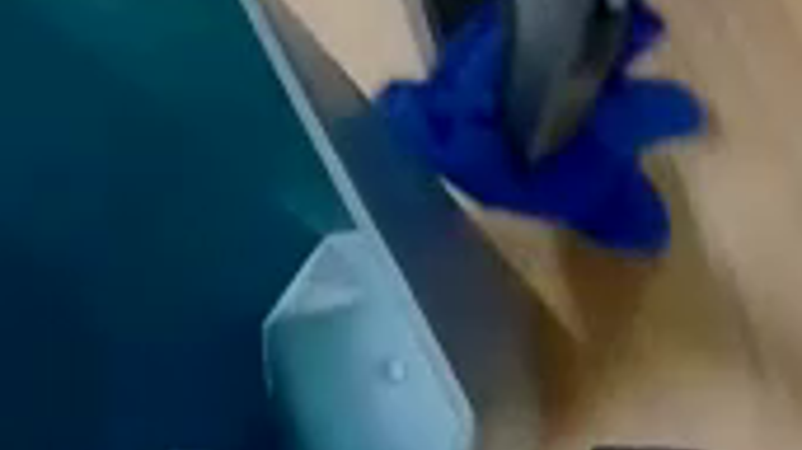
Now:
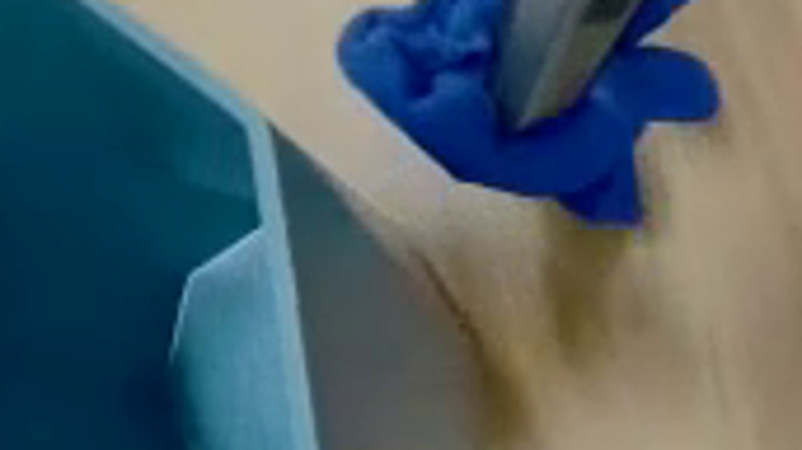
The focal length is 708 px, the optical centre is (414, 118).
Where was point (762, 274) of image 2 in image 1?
[776, 234]
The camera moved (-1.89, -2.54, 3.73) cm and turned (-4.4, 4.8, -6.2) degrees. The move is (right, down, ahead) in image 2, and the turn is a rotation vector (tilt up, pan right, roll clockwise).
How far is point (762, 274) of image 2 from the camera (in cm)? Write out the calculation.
Same point in image 1: (776, 234)
Lens distortion: too large to triangulate
Depth by eye ≈ 32.9 cm
